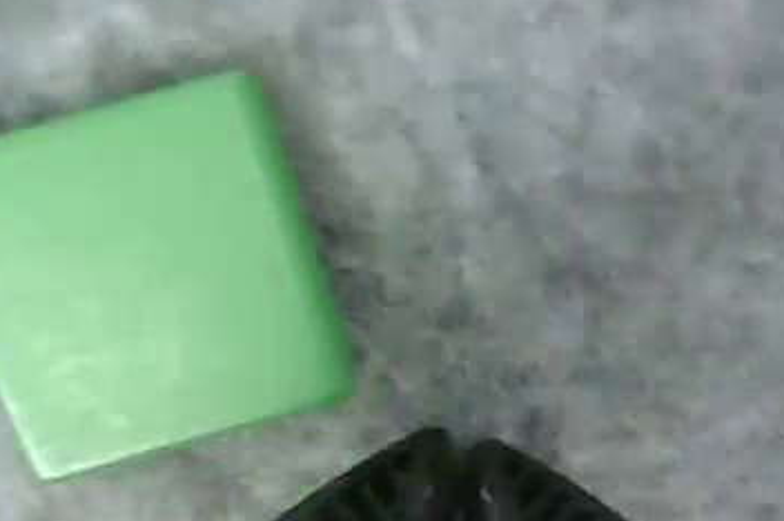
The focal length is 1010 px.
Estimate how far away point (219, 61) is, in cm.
10.7
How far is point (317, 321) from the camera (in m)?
0.107
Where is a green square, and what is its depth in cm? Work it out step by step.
Location: (123, 299)
Edge pixels: (79, 114), (173, 443)
Apparent span = √((173 − 79)² + (443 − 114)²) = 342 px
Physical span ≈ 3.6 cm
Depth = focal length × physical span ÷ apparent span = 1010 × 3.6 ÷ 342 = 10.6 cm
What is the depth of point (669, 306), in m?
0.118
